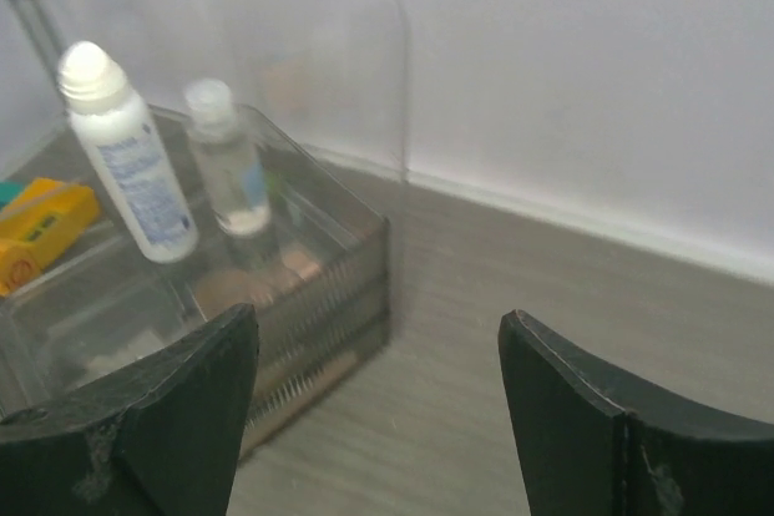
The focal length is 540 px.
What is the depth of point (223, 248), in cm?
42.0
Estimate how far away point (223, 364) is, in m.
0.12
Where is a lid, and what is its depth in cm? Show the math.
Pixel: (95, 84)
Endpoints: (68, 103), (111, 60)
Size in the image = sqrt((111 - 68)**2 + (103 - 60)**2) = 61 px
True size ~ 3.3 cm
Depth = focal length * true size / size in the image = 540 * 3.3 / 61 = 29.2 cm
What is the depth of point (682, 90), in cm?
44.7
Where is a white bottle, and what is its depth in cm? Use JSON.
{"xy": [109, 115], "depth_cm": 30.1}
